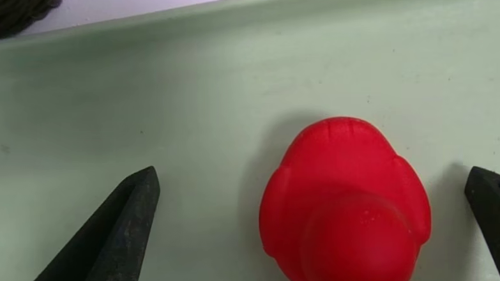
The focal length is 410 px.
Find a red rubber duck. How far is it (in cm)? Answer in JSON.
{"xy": [345, 223], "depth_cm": 8.9}
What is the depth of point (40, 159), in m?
0.133
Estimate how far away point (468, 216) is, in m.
0.127
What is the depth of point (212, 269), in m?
0.128
